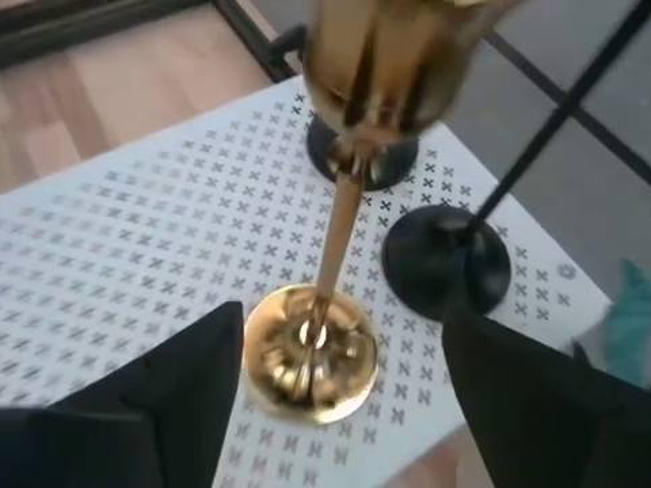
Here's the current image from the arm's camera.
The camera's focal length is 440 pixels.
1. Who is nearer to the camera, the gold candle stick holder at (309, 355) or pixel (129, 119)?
the gold candle stick holder at (309, 355)
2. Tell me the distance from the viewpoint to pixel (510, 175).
approx. 17.2 centimeters
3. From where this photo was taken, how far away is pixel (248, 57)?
approx. 52.5 centimeters
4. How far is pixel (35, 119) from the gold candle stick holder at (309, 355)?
approx. 43.7 centimeters
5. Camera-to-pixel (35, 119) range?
approx. 45.5 centimeters
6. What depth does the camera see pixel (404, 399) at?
approx. 20.8 centimeters
